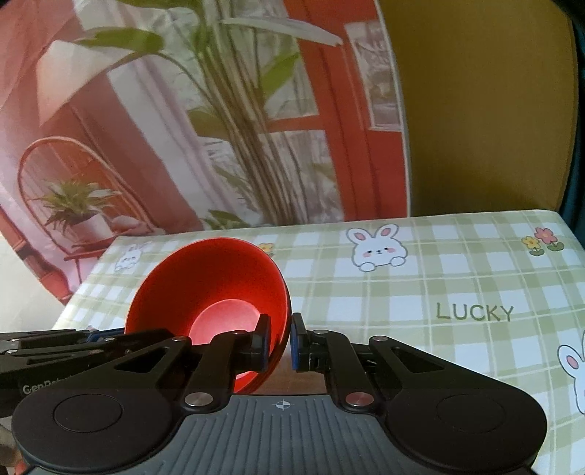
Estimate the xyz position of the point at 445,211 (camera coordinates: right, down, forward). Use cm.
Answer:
(28.2, -7.5, 40.1)

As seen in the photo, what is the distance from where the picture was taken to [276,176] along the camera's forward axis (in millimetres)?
428

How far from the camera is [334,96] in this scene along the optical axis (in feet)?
1.010

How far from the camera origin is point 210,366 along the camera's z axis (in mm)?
71

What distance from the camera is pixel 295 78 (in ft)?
0.983

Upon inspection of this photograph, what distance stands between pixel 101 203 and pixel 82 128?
205mm

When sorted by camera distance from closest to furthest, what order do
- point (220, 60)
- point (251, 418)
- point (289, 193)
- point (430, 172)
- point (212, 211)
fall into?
1. point (251, 418)
2. point (220, 60)
3. point (430, 172)
4. point (289, 193)
5. point (212, 211)

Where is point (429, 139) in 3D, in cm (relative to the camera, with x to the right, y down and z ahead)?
(21.5, -16.5, 32.5)

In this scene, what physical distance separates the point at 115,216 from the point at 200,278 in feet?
1.673

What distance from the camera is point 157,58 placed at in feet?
0.947

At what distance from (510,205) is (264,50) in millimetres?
460

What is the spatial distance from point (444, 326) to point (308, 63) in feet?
1.117

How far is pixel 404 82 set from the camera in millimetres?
272

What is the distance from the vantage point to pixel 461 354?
0.206 meters

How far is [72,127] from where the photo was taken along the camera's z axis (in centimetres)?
37.2

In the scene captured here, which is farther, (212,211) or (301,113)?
(212,211)

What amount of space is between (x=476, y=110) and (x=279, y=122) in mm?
294

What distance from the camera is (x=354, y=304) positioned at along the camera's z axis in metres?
0.292

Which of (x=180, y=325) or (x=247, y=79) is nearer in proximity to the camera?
(x=180, y=325)

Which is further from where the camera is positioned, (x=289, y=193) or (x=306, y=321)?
(x=289, y=193)

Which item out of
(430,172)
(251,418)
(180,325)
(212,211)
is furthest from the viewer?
(212,211)

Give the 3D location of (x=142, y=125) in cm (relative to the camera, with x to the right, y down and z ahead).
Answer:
(-22.8, -21.5, 38.0)

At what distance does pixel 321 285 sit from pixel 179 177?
324 mm
